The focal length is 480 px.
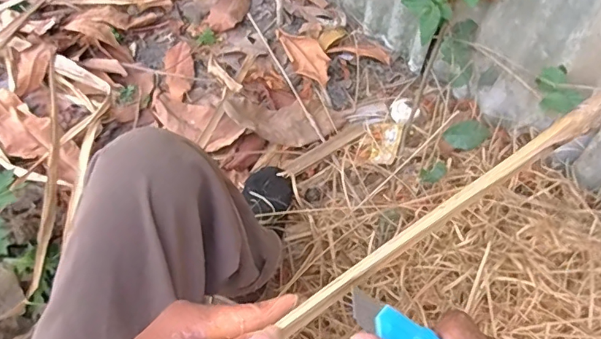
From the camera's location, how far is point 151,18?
1.189m

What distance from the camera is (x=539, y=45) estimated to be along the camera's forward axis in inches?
31.88

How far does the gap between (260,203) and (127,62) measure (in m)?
0.517

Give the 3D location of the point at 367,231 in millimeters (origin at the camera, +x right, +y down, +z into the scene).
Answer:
(115, 107, 827)

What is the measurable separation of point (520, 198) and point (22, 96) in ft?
3.379

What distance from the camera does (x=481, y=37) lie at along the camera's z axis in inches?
35.16

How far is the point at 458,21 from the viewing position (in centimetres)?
91.5

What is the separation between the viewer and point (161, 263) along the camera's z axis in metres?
0.416

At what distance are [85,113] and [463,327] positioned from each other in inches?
38.84

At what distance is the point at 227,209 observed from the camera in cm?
47.7

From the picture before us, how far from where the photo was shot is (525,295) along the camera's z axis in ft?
2.018

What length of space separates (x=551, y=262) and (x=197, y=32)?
2.948 feet

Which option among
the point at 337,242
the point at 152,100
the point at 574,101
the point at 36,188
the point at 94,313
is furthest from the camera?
the point at 152,100

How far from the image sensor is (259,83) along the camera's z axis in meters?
1.043

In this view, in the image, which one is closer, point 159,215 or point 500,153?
point 159,215

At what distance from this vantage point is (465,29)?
91.1 cm

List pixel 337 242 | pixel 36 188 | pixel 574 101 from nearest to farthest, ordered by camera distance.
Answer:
1. pixel 574 101
2. pixel 337 242
3. pixel 36 188

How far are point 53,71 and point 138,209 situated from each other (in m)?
0.801

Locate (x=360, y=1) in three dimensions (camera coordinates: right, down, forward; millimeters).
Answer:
(135, -378, 1090)

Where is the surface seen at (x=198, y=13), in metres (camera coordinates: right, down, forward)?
(-0.252, -0.384, 1.192)

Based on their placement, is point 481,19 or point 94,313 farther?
point 481,19

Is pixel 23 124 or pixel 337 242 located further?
pixel 23 124

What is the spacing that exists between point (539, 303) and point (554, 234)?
0.408ft
